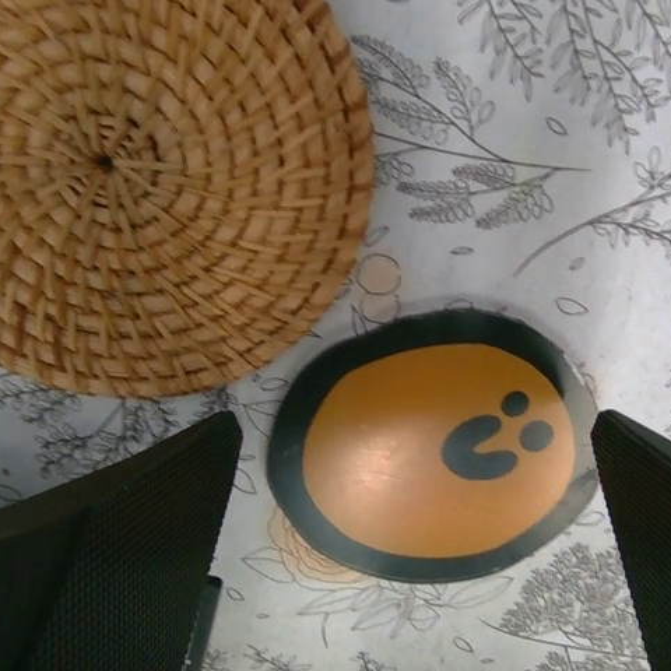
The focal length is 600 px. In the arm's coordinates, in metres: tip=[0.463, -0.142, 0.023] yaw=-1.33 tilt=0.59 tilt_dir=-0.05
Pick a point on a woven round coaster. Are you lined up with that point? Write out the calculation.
Woven round coaster: pixel (104, 154)
Going straight down, the gripper lands at: (412, 404)
Error right in the picture ≈ -0.065 m
Error up in the picture ≈ 0.062 m
Picture right, in the arm's axes = (cos(yaw), sin(yaw)) = (cos(-1.33), sin(-1.33)) = (0.238, -0.971)
Picture up, in the arm's axes = (-sin(yaw), cos(yaw)) = (0.971, 0.238)
Move = error right * picture right + error up * picture up = -0.065 * (0.238, -0.971) + 0.062 * (0.971, 0.238) = (0.045, 0.078) m
New position = tip + move = (0.463, -0.142) + (0.045, 0.078) = (0.508, -0.064) m
Length of the move = sqrt(0.045^2 + 0.078^2) = 0.090 m
Lined up (within 0.02 m)? 0.090 >= 0.02, so no
